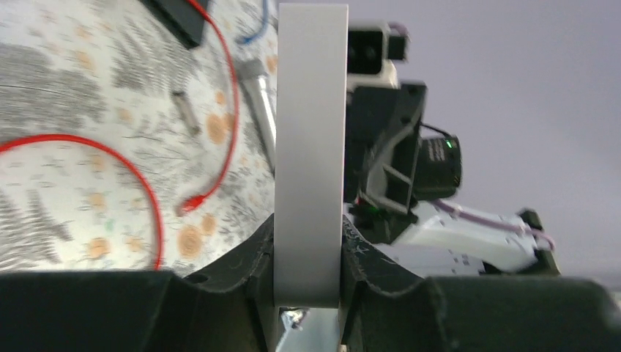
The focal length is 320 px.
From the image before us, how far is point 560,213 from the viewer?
725 mm

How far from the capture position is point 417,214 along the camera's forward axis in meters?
0.383

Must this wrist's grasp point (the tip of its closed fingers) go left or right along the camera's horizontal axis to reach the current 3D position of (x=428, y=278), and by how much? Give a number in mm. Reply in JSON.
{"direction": "right", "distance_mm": 16}

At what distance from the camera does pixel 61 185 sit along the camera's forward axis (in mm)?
257

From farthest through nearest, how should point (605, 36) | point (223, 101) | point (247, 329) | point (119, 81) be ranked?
point (605, 36)
point (223, 101)
point (119, 81)
point (247, 329)

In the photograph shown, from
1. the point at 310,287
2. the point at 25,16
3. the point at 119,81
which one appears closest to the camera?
the point at 310,287

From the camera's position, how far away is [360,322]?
0.209ft

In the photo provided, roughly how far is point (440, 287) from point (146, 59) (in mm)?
414

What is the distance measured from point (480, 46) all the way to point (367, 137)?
595 millimetres

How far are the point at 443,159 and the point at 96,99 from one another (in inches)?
13.38

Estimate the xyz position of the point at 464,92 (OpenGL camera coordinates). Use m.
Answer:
(0.348, 0.199, -0.713)

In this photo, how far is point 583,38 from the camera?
2.038 ft

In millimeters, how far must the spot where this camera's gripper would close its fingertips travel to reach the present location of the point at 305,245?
48

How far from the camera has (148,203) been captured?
33.6 cm

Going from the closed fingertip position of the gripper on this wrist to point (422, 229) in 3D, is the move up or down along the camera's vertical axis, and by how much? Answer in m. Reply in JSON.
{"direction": "down", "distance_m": 0.042}

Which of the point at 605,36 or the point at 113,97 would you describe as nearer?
the point at 113,97

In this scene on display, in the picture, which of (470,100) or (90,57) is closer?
(90,57)

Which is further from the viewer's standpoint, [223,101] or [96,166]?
[223,101]

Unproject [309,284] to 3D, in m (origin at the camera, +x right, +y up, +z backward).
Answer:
(-0.001, -0.034, -0.102)

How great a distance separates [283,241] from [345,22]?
7.2 centimetres

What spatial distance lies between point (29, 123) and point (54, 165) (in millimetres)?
35

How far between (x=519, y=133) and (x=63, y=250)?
82.3 centimetres

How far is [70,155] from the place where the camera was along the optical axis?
0.268 m

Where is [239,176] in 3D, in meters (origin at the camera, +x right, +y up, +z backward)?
(-0.117, 0.005, -0.510)

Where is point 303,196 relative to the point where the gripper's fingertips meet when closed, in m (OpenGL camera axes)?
(-0.001, 0.013, 0.048)

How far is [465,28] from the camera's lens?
679 millimetres

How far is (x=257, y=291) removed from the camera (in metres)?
0.072
